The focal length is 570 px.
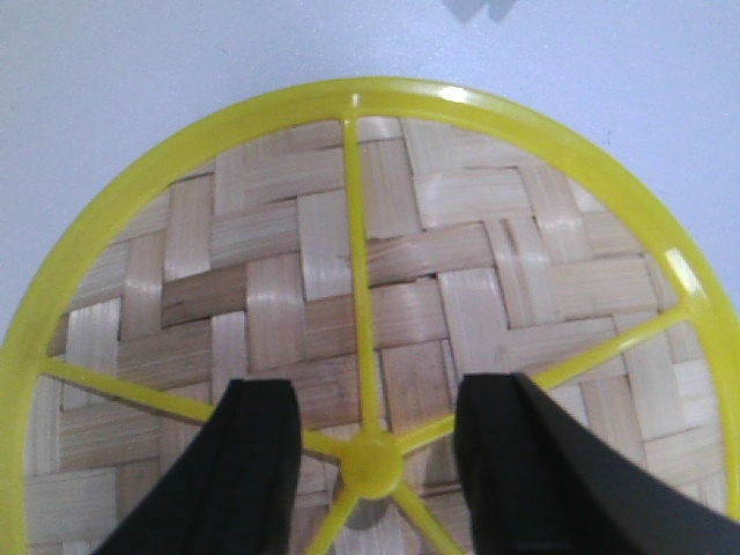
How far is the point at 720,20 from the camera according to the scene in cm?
35.0

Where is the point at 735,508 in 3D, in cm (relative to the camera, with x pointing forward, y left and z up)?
(14.9, -9.6, -6.4)

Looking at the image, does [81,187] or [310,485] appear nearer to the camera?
[310,485]

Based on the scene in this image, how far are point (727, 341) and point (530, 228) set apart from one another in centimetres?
6.1

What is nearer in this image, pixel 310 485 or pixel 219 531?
pixel 219 531

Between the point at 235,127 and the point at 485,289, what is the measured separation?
8.5 cm

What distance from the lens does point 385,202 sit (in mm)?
157

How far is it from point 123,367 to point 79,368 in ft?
0.039

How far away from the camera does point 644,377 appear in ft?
0.498

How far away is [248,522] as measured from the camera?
76mm

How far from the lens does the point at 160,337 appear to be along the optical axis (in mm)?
149

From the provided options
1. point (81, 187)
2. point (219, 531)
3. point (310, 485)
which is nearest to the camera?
point (219, 531)

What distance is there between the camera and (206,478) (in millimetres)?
83

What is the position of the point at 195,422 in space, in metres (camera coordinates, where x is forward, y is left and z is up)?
(0.143, 0.043, -0.040)

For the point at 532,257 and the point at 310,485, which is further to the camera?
the point at 532,257

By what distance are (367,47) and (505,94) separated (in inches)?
3.37

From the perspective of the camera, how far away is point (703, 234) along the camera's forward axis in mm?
321

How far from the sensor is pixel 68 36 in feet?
1.074

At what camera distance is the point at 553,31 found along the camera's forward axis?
1.126 feet

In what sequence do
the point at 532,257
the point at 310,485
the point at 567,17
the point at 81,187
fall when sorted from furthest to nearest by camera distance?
the point at 567,17, the point at 81,187, the point at 532,257, the point at 310,485

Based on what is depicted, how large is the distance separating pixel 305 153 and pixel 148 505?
0.353 feet

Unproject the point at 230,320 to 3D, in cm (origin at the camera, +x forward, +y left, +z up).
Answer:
(14.8, 3.5, -1.5)

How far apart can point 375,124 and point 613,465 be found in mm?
113
